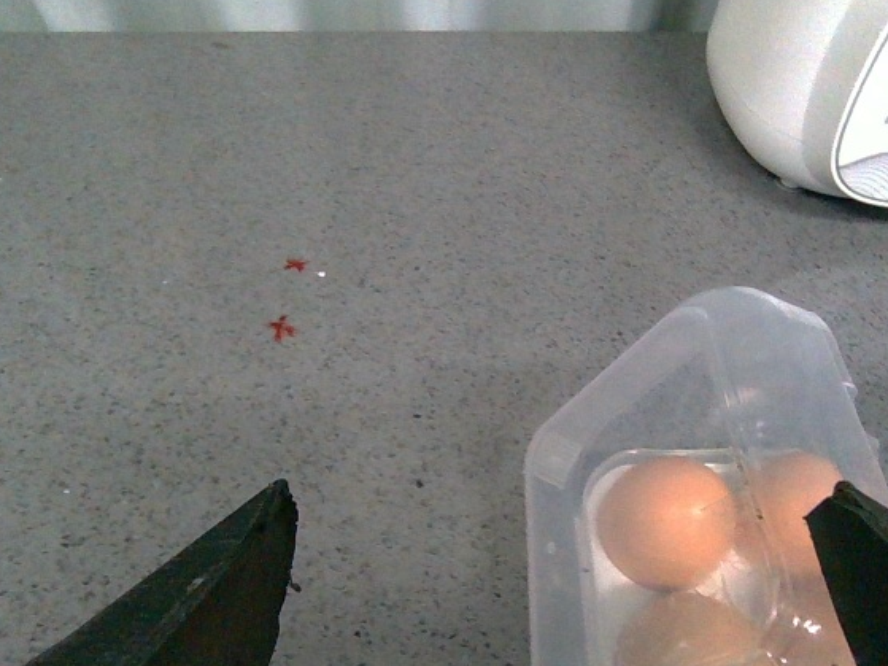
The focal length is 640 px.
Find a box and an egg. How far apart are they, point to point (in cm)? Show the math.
Box: pixel (682, 617), depth ≈ 17.5 cm
Egg: pixel (664, 517), depth ≈ 19.1 cm
Gap across the image ≈ 2.4 cm
Depth gap = 19.1 − 17.5 = 1.6 cm
Distance = √(gap across the image² + depth gap²) = √(2.4² + 1.6²) = 2.9 cm
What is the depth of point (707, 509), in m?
0.192
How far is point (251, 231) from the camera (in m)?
0.357
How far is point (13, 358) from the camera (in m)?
0.293
